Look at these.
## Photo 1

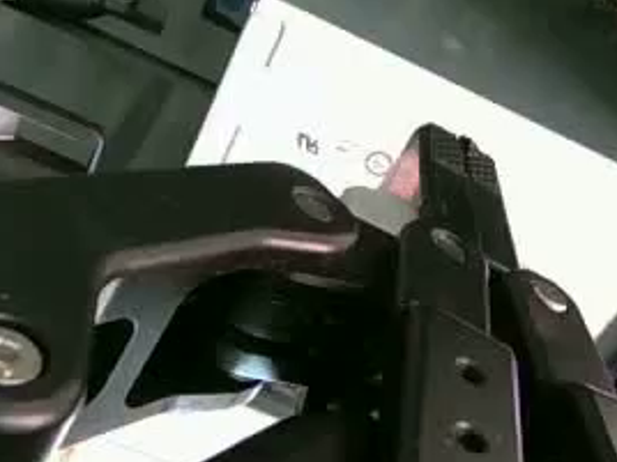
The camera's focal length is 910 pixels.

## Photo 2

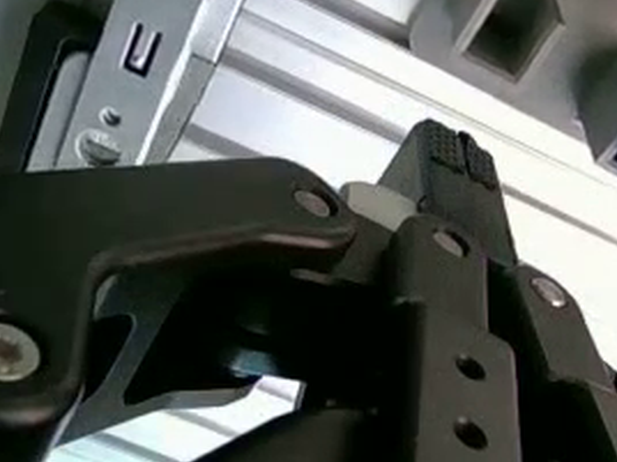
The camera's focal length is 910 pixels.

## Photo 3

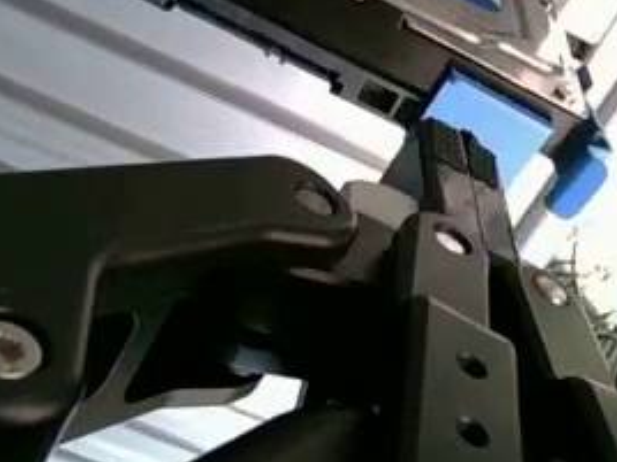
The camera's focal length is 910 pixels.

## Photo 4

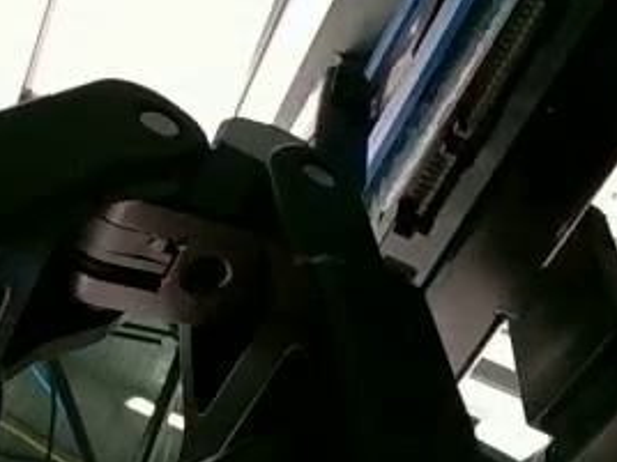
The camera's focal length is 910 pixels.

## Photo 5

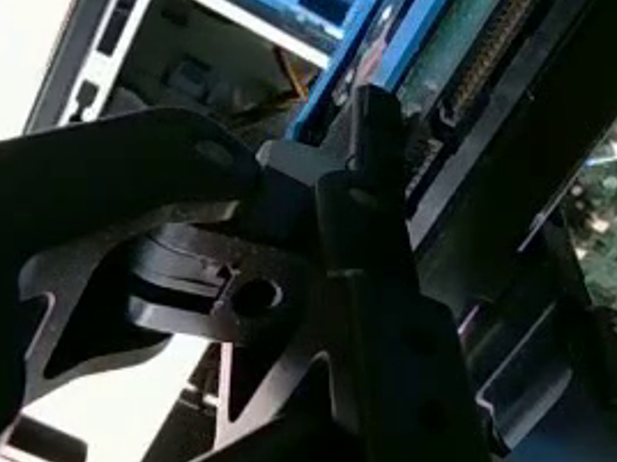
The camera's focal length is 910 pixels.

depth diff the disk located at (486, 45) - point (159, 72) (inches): -14.2
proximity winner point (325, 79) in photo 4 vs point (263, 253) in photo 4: point (263, 253) in photo 4
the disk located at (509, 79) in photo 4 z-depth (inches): 4.6
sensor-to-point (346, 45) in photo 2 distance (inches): 14.5
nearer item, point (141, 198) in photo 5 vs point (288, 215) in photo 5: point (141, 198) in photo 5
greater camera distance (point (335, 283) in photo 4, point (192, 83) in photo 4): point (192, 83) in photo 4
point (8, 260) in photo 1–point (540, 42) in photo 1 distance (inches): 8.1
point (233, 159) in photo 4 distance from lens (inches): 4.5
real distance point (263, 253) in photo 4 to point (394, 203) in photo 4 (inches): 1.2
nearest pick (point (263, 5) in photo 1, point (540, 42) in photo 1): point (263, 5) in photo 1
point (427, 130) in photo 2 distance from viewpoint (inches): 6.4
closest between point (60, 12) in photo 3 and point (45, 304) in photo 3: point (45, 304) in photo 3
